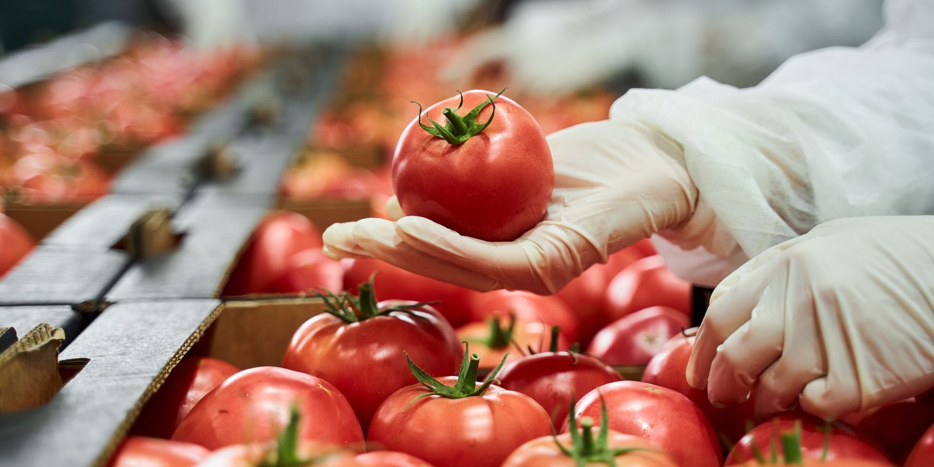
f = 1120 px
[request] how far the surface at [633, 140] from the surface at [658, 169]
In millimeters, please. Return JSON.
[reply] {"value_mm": 24}
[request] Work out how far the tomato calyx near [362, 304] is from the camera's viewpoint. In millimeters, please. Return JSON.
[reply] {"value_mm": 549}
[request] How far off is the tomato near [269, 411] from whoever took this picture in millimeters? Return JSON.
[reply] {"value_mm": 459}
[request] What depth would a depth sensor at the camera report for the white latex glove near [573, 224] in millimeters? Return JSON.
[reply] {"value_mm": 545}
